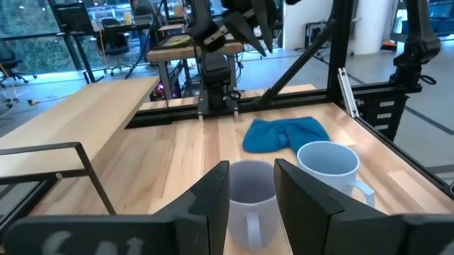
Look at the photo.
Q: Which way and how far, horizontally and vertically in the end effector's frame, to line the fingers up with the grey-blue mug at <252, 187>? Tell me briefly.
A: Go 2.4 cm right and 14.5 cm down.
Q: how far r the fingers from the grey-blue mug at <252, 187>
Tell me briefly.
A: approx 25.0 cm
